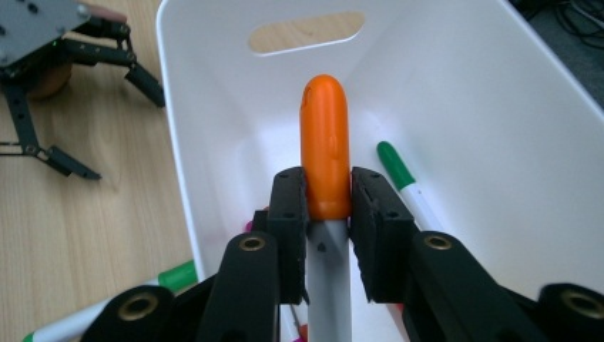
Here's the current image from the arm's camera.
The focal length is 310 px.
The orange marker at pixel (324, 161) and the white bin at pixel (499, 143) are 14.9 cm apart.
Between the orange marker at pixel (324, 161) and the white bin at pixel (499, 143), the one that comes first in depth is the orange marker.
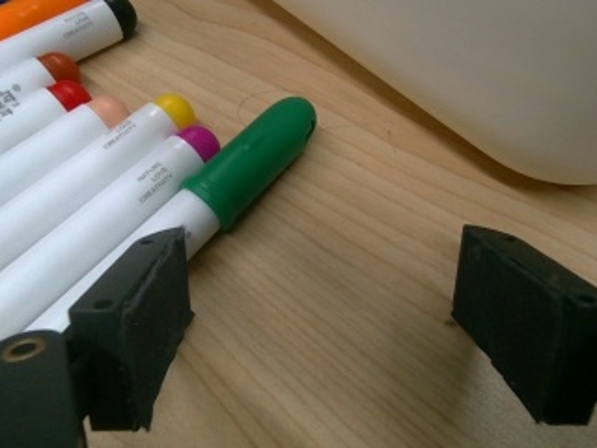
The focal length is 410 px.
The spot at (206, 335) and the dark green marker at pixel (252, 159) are 4.8 cm apart.
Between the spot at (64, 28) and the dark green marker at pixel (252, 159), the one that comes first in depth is the dark green marker at pixel (252, 159).
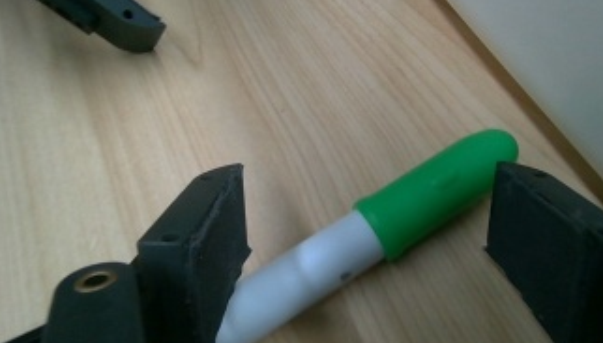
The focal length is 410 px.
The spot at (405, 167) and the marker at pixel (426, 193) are 2.2 cm apart.
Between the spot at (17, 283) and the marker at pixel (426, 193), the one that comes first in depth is the marker at pixel (426, 193).
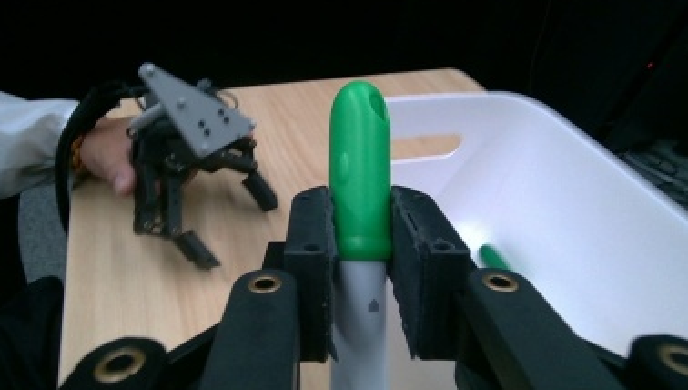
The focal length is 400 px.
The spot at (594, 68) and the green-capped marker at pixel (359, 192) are 166.0 cm apart.
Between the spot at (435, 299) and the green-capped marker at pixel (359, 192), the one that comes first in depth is the spot at (435, 299).
